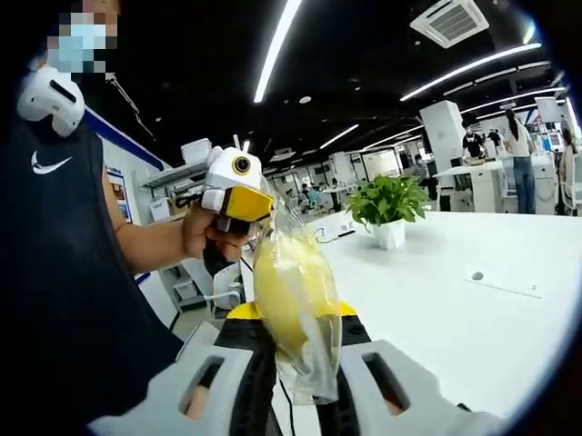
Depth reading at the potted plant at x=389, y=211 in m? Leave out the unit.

0.70

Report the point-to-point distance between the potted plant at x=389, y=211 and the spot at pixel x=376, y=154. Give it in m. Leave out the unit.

5.57

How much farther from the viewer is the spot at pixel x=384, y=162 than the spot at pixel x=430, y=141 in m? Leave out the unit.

1.11

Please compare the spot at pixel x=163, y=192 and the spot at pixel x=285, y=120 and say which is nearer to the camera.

spot at pixel x=163, y=192

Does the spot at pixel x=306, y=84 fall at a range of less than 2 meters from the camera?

no

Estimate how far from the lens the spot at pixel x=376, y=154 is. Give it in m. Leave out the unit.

5.44

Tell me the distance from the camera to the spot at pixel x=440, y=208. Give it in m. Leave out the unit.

2.90

